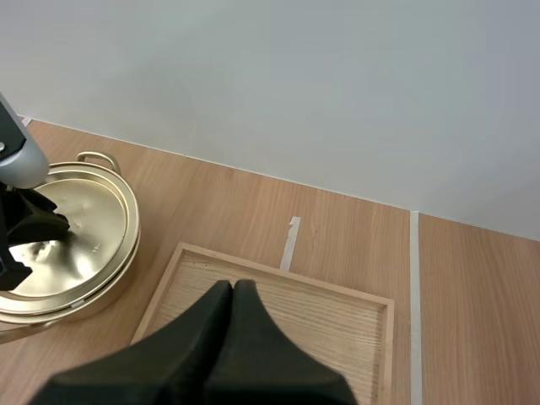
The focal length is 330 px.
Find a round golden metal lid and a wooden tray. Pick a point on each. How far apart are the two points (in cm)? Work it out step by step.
Round golden metal lid: at (96, 200), depth: about 36.2 cm
Wooden tray: at (342, 325), depth: about 36.6 cm
Difference across the image: about 30.8 cm
Depth difference = 36.6 - 36.2 = 0.4 cm
Total distance = sqrt(difference across the image^2 + depth difference^2) = sqrt(30.8^2 + 0.4^2) = 30.8 cm
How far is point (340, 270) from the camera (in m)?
0.413
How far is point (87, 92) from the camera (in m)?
0.438
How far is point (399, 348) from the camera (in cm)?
36.4
